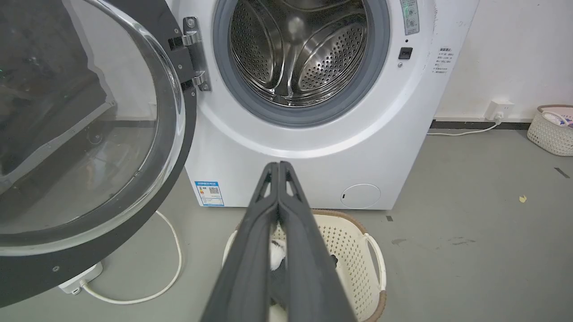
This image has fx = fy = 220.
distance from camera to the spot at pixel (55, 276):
29 centimetres
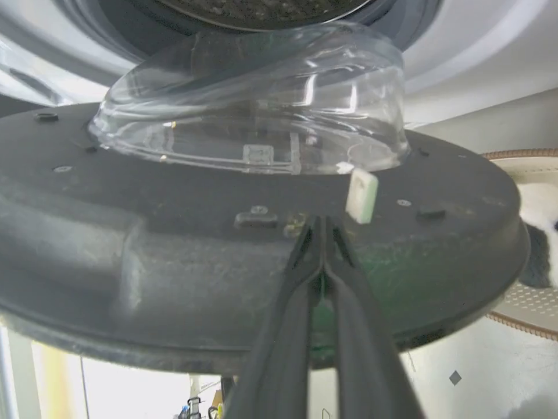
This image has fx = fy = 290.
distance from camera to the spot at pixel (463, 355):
60 centimetres
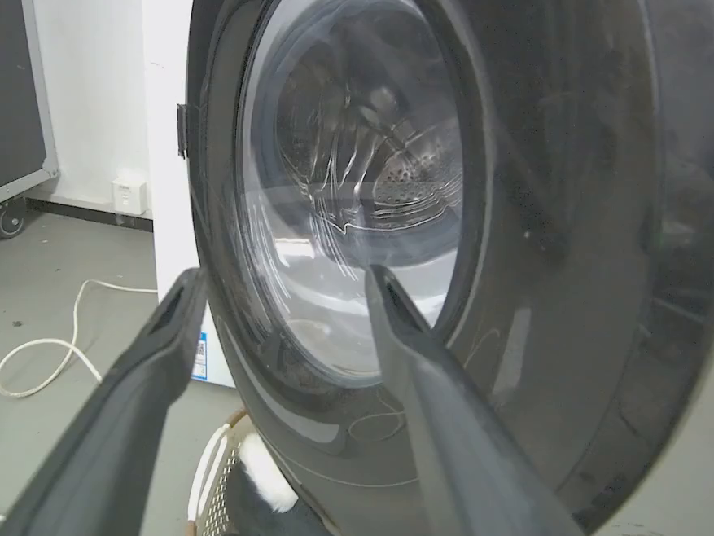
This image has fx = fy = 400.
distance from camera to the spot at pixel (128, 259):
99 centimetres
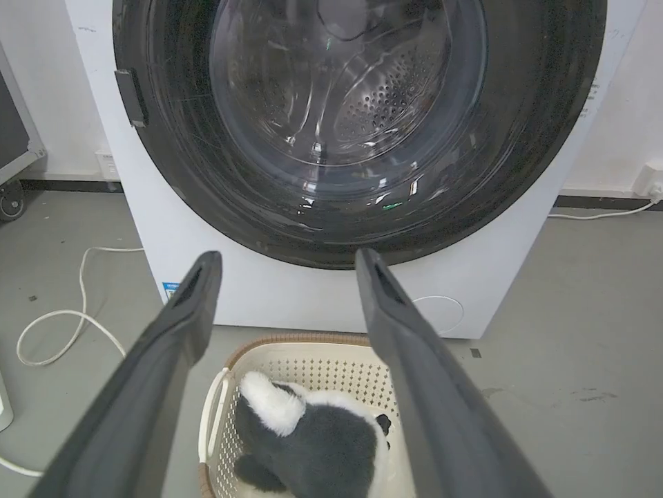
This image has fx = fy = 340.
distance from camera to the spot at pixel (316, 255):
47 centimetres
